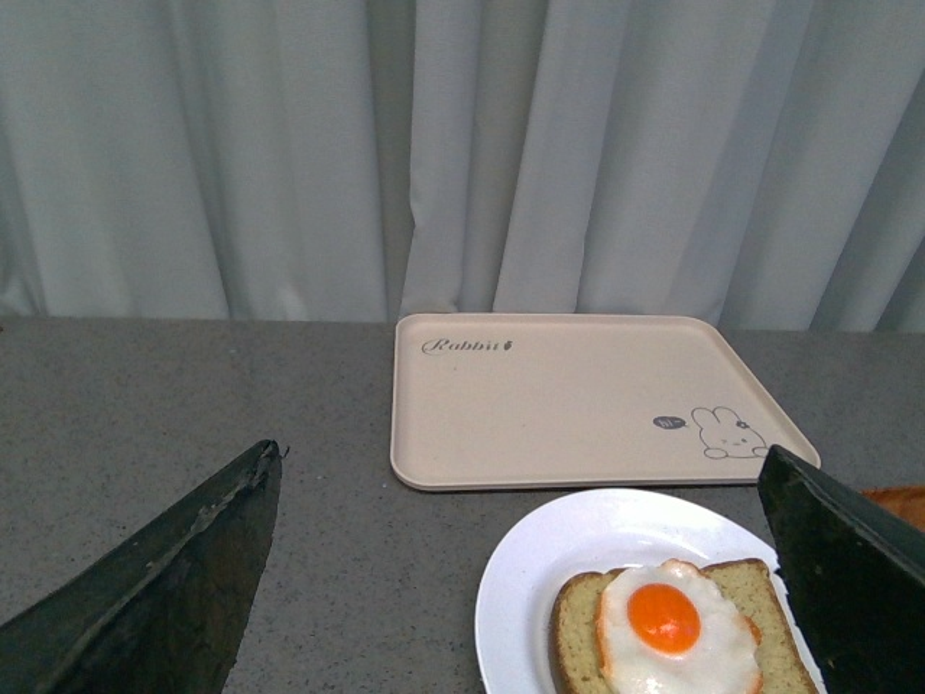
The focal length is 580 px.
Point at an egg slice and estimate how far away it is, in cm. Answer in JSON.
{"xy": [680, 636], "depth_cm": 31.2}
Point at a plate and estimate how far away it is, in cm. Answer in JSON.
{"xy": [535, 592], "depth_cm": 36.8}
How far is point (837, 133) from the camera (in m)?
0.60
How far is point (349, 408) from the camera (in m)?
0.54
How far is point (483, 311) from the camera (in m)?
0.69
